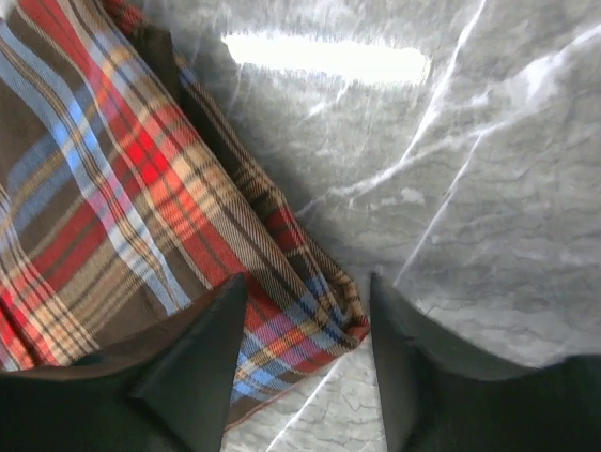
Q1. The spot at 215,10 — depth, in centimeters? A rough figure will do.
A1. 17 centimeters.

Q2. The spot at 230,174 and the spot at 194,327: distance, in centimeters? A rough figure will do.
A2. 8 centimeters.

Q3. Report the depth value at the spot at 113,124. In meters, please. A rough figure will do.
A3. 0.16 meters.

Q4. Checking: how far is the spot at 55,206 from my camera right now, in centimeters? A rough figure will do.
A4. 19 centimeters.

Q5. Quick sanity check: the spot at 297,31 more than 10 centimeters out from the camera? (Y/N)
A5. Y.

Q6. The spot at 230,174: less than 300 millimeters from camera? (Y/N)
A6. Y.

